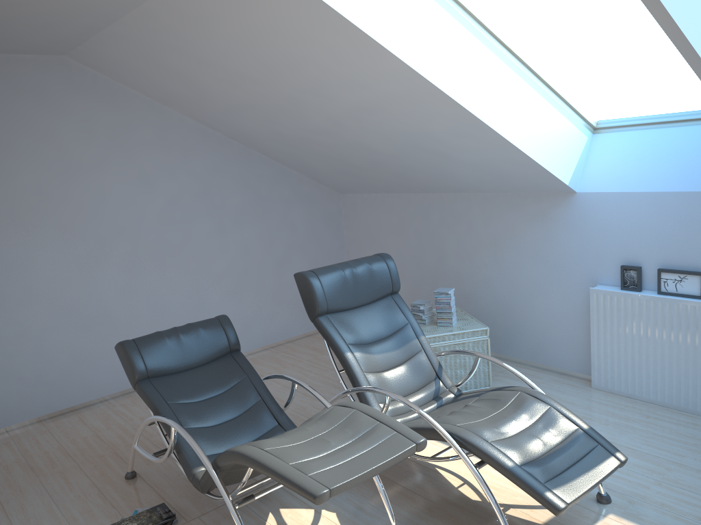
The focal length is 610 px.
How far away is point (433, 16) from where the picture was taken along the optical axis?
11.5ft

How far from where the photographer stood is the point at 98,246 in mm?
5220

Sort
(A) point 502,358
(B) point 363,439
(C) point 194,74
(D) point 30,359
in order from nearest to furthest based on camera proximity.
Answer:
(B) point 363,439
(C) point 194,74
(D) point 30,359
(A) point 502,358

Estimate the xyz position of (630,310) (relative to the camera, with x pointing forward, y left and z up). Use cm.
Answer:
(434, -200, -35)

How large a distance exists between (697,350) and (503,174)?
1821 mm

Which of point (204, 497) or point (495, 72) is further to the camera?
point (495, 72)

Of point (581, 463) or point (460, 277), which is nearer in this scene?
point (581, 463)

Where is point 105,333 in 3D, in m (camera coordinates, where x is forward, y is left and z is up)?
(5.32, 2.14, -0.63)

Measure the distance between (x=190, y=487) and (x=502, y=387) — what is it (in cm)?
202

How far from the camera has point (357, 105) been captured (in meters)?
4.19

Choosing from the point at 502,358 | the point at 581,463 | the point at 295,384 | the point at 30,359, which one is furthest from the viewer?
the point at 502,358

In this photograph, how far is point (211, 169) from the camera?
583cm

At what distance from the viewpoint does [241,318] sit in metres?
6.17

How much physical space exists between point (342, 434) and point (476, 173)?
276 centimetres

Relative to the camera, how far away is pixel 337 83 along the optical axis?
12.9ft

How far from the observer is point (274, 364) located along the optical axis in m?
5.91

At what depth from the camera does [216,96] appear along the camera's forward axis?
15.8 feet

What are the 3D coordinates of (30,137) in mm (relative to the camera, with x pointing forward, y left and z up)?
(4817, 2539, 991)

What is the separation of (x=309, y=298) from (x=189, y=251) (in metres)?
2.38

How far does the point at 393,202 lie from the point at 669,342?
293 cm

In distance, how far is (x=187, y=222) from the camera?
18.8 ft

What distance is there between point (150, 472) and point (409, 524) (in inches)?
71.7

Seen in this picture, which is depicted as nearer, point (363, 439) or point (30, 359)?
point (363, 439)
